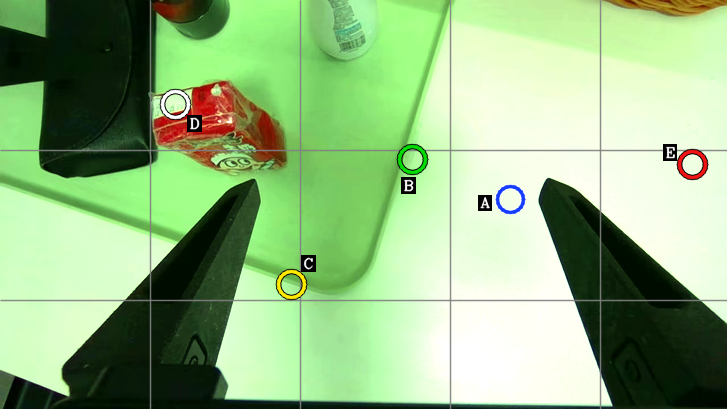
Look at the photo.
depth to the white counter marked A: 268 mm.
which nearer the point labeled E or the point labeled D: The point labeled D.
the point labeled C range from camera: 278 mm.
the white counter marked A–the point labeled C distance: 174 mm.
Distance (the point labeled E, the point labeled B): 198 mm.
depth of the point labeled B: 277 mm.
